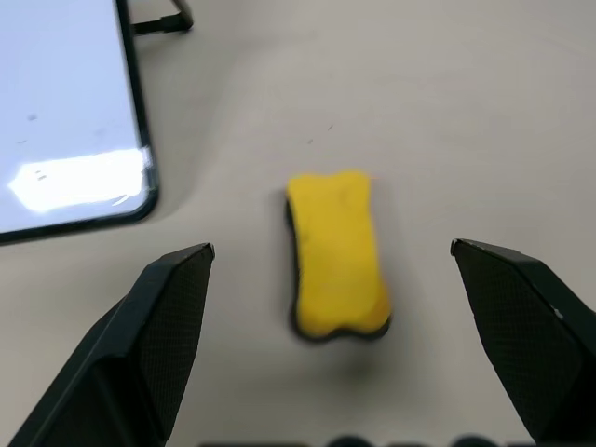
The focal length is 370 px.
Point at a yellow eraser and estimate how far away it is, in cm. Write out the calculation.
Position in the image: (337, 254)
Edge pixels: (333, 174), (342, 336)
Span in the image = sqrt((342 - 333)^2 + (336 - 174)^2) = 162 px
Physical span ≈ 6.8 cm
Distance = focal length * physical span / span in the image = 370 * 6.8 / 162 = 15.5 cm
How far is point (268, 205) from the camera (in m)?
0.170
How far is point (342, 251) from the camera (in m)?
0.147
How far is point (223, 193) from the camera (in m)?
0.169
